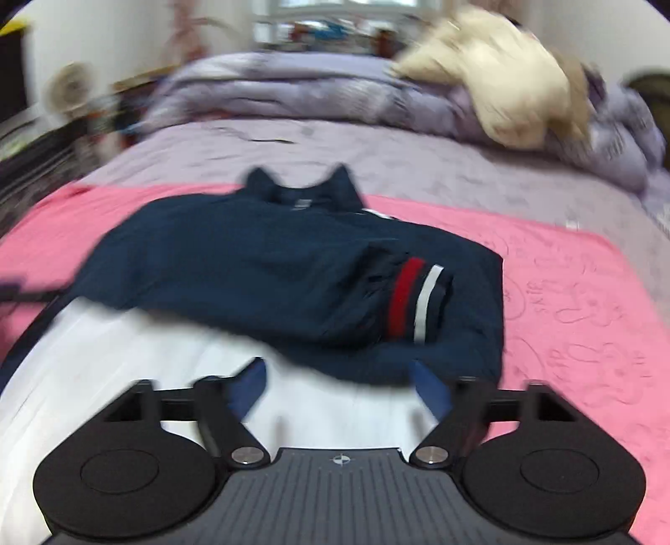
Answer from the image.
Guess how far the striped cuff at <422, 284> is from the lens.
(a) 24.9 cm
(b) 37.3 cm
(a) 24.9 cm
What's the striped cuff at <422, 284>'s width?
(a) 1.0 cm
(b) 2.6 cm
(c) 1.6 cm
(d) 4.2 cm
(d) 4.2 cm
